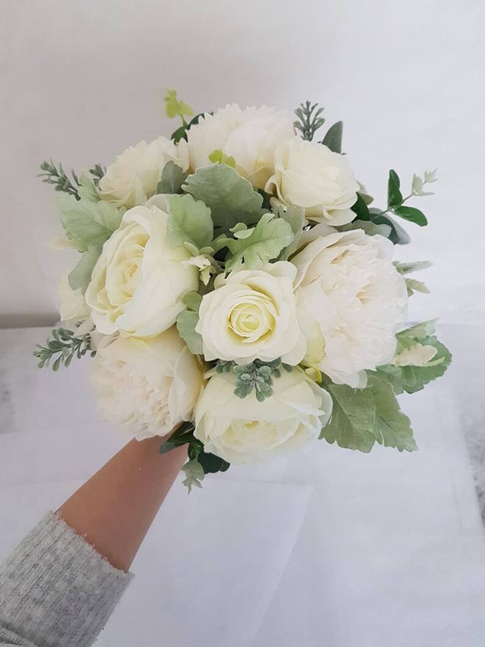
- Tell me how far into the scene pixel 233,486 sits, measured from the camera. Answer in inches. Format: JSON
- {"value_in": 35.0}
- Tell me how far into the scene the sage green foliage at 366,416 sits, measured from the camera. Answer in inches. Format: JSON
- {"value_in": 23.7}
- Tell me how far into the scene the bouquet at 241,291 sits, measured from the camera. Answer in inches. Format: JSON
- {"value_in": 20.4}
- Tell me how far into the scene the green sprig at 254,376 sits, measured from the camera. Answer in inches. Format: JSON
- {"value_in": 21.2}
